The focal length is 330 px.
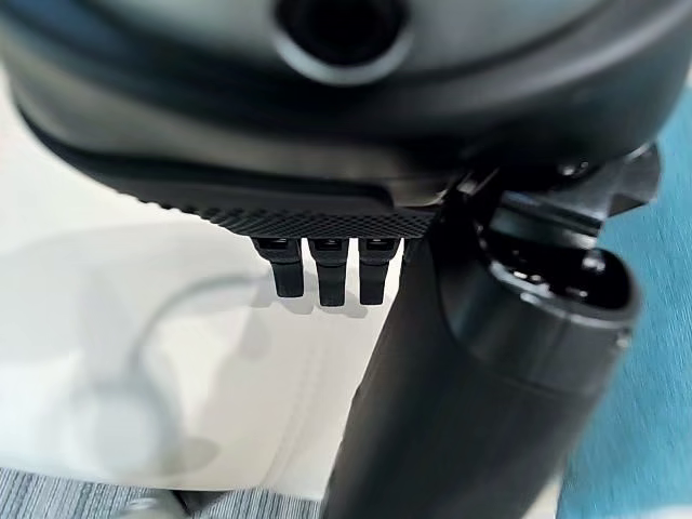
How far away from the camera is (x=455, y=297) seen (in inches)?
2.72

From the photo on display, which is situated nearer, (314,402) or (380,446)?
(380,446)

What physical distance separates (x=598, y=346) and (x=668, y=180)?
0.269 meters

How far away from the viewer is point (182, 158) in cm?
6.0

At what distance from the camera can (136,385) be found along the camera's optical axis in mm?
182

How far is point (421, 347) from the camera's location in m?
0.077

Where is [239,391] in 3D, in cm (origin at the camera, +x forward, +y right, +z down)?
(19.8, -7.4, 7.2)

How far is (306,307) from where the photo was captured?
0.671ft

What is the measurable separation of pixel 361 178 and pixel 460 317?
0.113 ft

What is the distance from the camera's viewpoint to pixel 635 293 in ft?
0.211

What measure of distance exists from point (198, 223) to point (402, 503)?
0.163 meters

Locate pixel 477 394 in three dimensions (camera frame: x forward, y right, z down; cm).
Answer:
(6.9, 2.4, 2.6)

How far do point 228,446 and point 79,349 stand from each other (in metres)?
0.098

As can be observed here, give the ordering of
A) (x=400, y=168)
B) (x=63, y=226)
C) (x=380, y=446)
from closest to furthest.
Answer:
1. (x=400, y=168)
2. (x=380, y=446)
3. (x=63, y=226)

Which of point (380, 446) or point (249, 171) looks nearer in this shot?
point (249, 171)

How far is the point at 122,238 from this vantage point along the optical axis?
16.9 centimetres

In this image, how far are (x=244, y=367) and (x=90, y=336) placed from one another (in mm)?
78

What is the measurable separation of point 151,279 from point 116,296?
0.061 ft

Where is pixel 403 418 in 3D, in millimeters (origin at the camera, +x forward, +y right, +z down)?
(81, 10, 36)

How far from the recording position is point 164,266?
0.576ft

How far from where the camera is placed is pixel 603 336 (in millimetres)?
62

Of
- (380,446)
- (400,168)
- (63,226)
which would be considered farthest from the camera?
(63,226)

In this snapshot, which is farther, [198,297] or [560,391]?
[198,297]
